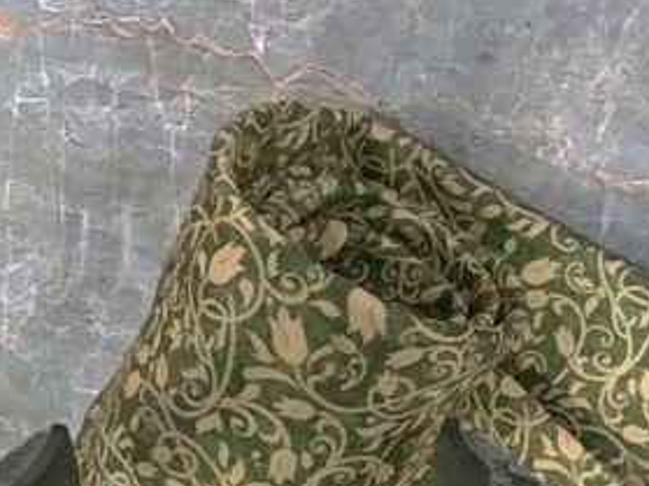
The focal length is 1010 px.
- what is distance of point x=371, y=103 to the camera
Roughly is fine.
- 21 cm
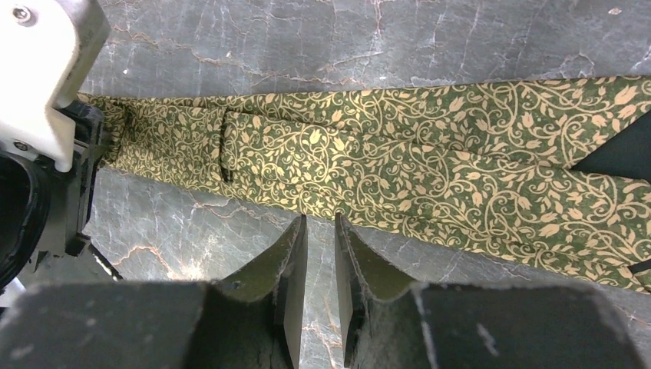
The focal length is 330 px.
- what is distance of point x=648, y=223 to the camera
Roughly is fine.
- 12 cm
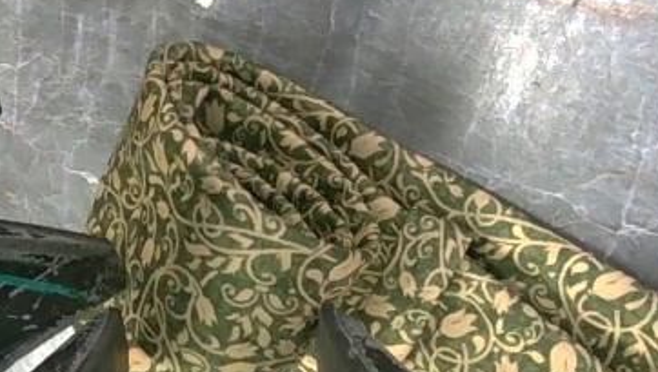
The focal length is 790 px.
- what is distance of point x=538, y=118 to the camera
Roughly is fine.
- 17 cm
